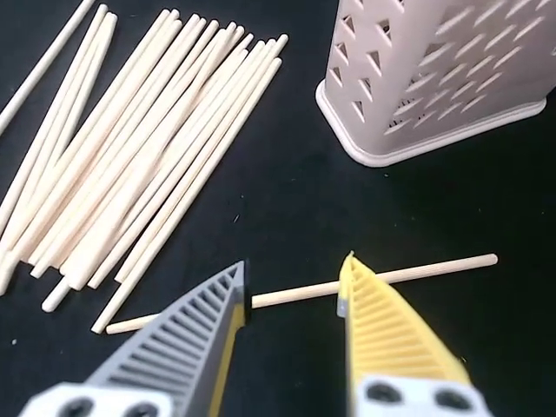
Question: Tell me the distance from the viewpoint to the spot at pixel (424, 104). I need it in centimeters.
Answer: around 19.2 centimeters

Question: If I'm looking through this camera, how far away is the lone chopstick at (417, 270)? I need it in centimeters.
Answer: around 19.5 centimeters

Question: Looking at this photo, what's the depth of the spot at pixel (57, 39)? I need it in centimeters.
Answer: around 26.2 centimeters

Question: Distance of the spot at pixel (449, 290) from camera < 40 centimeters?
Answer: yep

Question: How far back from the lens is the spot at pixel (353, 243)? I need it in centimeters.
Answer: around 20.5 centimeters

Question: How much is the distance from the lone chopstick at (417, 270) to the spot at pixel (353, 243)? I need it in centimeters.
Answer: around 3.3 centimeters

